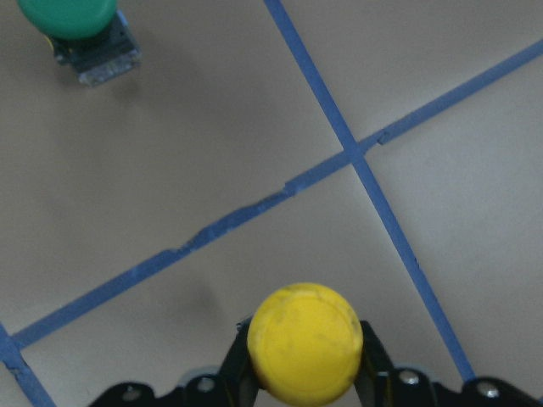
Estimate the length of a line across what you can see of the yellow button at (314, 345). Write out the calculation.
Real size ~ 3.8 cm
Opposite edges: (248, 345), (361, 345)
Apparent size = 361 - 248 = 113 px
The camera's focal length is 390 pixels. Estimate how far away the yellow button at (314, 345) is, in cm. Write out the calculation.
Depth = focal length * real size / apparent size = 390 * 3.8 / 113 = 13.1 cm
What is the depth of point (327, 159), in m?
0.259
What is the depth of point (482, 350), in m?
0.284
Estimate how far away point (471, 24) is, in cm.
27.8
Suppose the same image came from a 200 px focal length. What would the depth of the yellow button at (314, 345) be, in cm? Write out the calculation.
Depth = focal length * real size / apparent size = 200 * 3.8 / 113 = 6.7 cm
